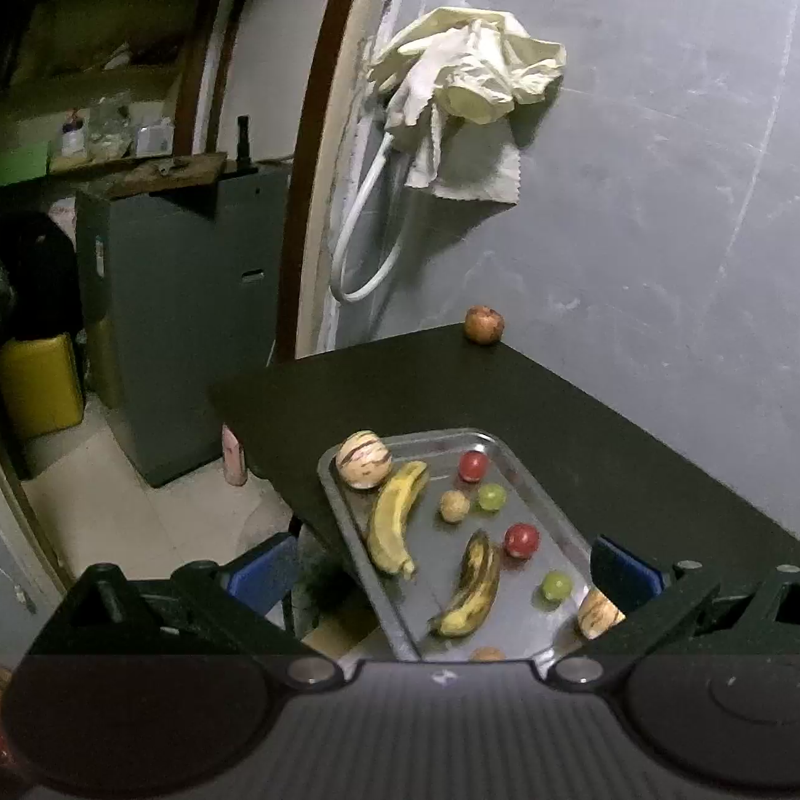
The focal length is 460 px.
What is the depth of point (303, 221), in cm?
80.7
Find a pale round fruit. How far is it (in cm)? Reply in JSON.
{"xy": [364, 460], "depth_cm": 38.9}
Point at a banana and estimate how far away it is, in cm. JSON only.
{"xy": [387, 523], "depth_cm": 34.7}
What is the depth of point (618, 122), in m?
0.510
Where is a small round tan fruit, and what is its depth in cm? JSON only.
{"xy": [483, 323], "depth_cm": 71.1}
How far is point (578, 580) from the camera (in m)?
0.383
